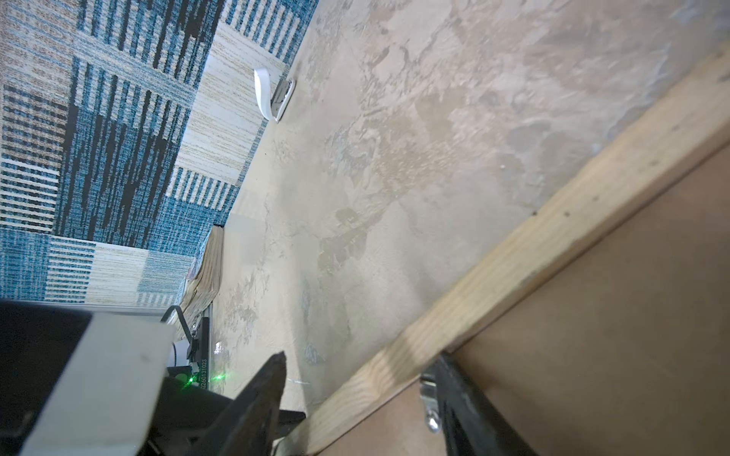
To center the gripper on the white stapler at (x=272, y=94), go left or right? left
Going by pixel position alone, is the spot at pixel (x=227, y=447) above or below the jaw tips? below
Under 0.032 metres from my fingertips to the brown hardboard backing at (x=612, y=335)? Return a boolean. false
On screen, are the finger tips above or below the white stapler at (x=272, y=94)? below
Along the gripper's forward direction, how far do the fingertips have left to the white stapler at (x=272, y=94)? 32.7 centimetres
